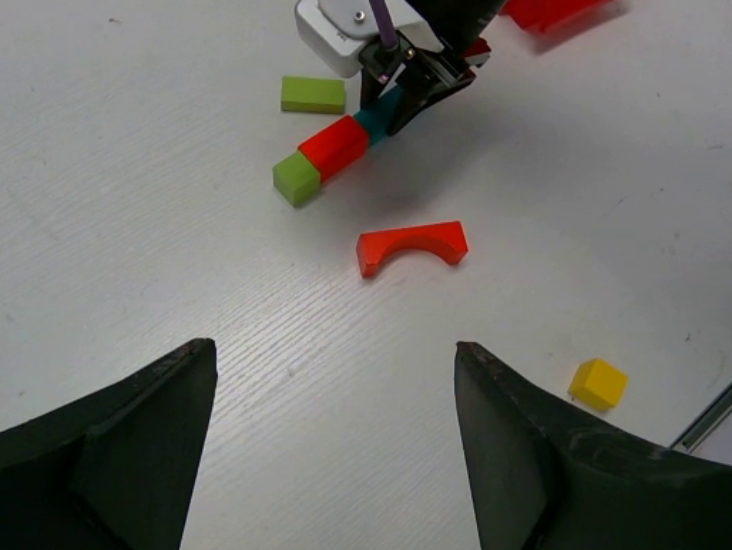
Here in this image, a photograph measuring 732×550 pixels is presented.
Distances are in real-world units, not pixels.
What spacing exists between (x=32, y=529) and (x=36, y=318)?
1.150ft

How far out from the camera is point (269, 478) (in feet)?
1.151

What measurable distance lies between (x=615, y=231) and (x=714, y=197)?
0.337 ft

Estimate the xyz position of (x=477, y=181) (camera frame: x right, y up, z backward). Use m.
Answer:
(0.089, 0.074, -0.452)

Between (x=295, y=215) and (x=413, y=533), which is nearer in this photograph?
(x=413, y=533)

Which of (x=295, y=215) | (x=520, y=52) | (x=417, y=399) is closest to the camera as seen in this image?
(x=417, y=399)

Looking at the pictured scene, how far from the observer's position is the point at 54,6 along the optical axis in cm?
45.6

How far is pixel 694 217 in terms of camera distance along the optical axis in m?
0.469

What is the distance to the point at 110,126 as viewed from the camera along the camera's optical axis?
425 mm

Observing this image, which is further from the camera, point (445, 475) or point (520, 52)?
point (520, 52)

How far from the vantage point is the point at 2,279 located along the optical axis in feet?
1.220

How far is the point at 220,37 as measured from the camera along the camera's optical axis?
468 mm

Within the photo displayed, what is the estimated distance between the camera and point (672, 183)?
479mm

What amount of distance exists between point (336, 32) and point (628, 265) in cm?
29.6

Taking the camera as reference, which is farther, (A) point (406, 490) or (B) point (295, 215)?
(B) point (295, 215)

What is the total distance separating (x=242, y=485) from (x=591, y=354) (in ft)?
0.864

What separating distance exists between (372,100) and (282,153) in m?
0.080

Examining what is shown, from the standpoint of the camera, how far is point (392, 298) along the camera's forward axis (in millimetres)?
406

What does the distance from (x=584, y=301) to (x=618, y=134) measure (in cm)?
16.3

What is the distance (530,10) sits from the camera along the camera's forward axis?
1.609ft

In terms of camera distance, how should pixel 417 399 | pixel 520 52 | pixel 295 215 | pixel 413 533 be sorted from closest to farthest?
pixel 413 533
pixel 417 399
pixel 295 215
pixel 520 52

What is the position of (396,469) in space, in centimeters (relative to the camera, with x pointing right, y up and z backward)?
(2.0, -12.8, -36.4)

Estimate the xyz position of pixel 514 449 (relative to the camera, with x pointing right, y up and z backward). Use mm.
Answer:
(25, -29, -92)
